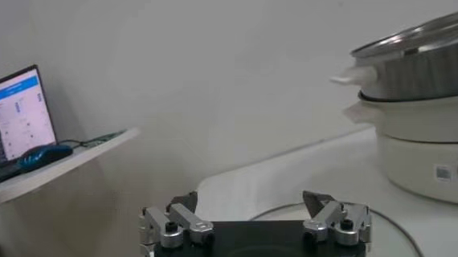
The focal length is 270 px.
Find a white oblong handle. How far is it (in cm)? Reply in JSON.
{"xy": [360, 75], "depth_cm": 36.2}
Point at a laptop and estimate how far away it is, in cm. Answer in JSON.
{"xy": [15, 128], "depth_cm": 74.5}
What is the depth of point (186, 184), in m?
0.805
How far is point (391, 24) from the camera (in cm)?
63.5
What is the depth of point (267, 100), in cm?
71.6
